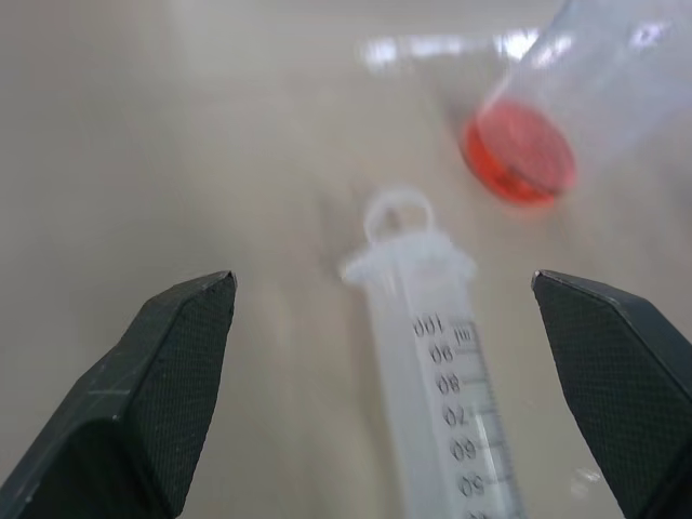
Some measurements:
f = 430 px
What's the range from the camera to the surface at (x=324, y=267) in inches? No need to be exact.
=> 6
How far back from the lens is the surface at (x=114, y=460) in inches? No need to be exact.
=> 2
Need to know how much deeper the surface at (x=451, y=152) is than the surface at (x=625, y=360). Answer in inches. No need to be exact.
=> 5
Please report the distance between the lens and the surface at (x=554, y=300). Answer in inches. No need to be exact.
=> 4
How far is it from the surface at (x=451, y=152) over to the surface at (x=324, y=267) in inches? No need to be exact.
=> 3
